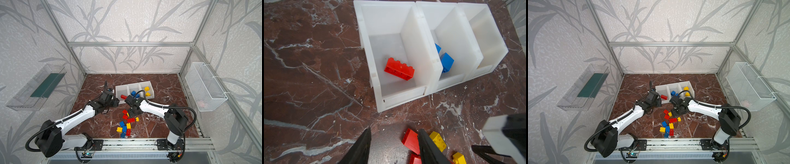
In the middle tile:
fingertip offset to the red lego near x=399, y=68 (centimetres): 1.3 to the right; 2.1 up; 12.8 forward
